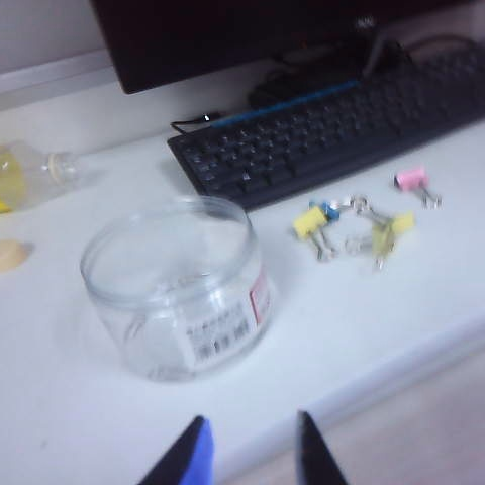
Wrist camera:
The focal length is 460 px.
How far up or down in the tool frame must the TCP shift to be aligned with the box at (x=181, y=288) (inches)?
Shift 2.1 in down.

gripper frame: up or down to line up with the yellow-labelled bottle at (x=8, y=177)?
Shift down.

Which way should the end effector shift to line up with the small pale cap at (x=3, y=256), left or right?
Looks like left.

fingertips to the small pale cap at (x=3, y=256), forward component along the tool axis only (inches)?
Around 10.1 in forward.

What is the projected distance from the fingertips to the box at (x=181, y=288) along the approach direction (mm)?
127 mm ahead.

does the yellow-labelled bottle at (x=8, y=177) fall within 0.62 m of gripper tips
Yes

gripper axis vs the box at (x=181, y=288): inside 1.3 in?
No

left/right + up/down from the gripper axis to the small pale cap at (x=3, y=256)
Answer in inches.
Shift 9.2 in left and 4.4 in down.

